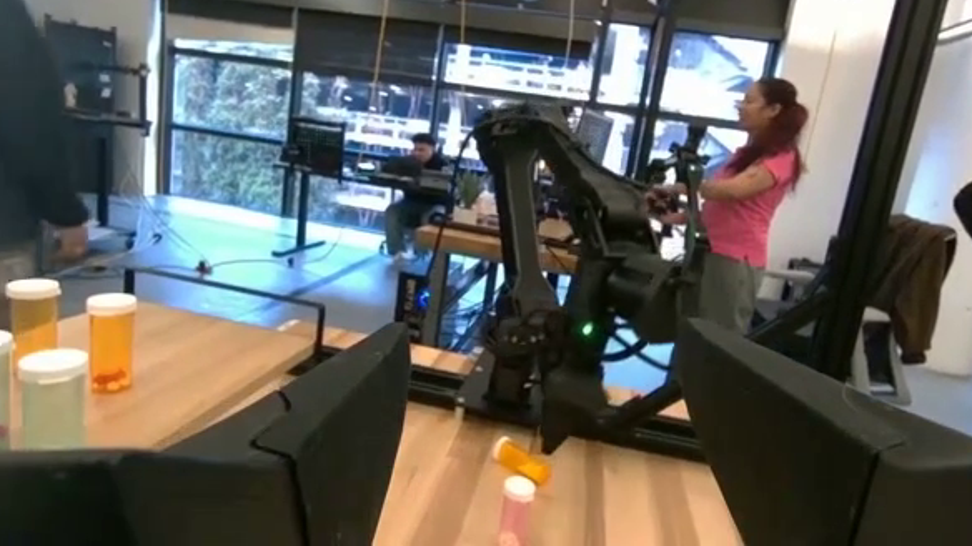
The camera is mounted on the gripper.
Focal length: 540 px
Does the right side of the frame lie nearer to the white cap located at 52,365 than the left side does?
Answer: no
To pass between the white cap located at 52,365 and the pink bottle located at 518,488 without going around either, which side of the pink bottle located at 518,488 should the fingers skim past, left or right?
Answer: left
Which statement about distance from the camera is false: the white cap located at 52,365 is nearer or the pink bottle located at 518,488 is nearer?
Answer: the pink bottle is nearer
A laser rangefinder at the camera fires one pulse that strikes both the pink bottle located at 518,488 and the white cap located at 52,365. Does the reflection off the pink bottle located at 518,488 come back later?
Answer: yes
